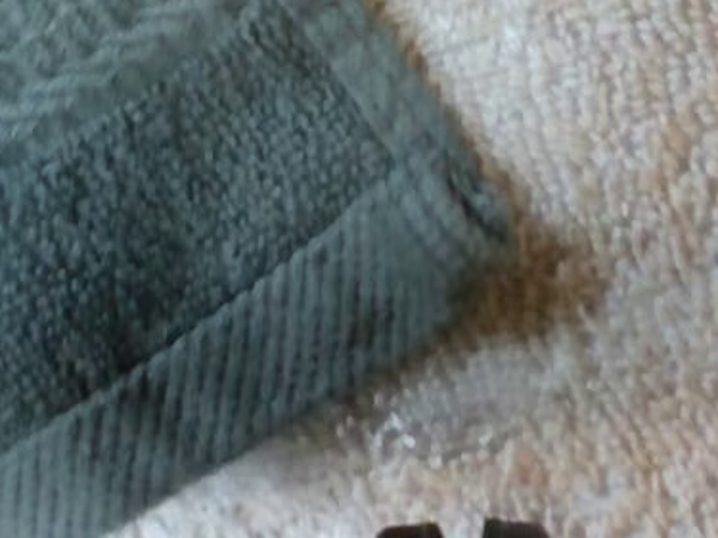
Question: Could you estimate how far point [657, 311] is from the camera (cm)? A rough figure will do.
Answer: 15 cm or so.

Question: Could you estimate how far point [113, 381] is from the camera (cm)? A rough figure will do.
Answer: 17 cm or so.

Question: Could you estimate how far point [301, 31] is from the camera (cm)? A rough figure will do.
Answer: 15 cm or so.

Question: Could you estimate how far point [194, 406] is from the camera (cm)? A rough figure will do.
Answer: 16 cm or so.

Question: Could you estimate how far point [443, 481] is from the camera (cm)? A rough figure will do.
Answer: 16 cm or so.

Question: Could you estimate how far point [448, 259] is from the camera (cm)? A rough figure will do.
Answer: 15 cm or so.

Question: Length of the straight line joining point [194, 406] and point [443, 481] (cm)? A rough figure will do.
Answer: roughly 4 cm

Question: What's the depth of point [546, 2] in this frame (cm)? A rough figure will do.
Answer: I'd estimate 15 cm.

